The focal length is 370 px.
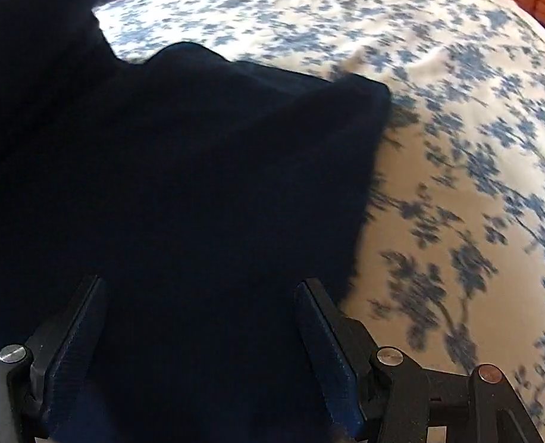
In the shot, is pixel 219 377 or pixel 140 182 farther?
pixel 140 182

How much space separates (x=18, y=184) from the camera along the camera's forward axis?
0.565 ft

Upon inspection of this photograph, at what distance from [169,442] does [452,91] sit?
38.4 centimetres

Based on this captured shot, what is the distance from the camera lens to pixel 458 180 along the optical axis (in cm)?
24.2

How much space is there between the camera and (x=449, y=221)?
21.4cm

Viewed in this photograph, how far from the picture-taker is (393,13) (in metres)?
0.489

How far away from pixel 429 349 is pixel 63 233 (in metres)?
0.183

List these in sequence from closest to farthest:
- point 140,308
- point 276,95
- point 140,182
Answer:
1. point 140,308
2. point 140,182
3. point 276,95

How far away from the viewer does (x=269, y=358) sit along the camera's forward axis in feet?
0.427

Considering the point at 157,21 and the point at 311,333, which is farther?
the point at 157,21

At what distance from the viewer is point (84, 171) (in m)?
0.188

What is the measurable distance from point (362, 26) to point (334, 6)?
0.101 m

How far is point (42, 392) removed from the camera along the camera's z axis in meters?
0.060

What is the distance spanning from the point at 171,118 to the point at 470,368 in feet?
0.745

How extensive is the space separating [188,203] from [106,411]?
10.7cm

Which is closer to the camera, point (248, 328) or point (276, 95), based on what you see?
point (248, 328)

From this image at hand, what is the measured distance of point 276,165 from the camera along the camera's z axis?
20.4 cm

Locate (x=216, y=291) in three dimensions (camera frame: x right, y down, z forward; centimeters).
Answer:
(-2.2, 2.9, 14.7)

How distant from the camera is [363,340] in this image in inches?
3.59

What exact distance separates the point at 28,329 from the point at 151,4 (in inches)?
23.19

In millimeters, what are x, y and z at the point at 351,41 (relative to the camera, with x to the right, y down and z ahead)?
(106, -215, 405)

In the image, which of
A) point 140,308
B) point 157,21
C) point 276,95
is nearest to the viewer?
point 140,308

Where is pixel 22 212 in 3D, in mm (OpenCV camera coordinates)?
(-132, -2, 163)
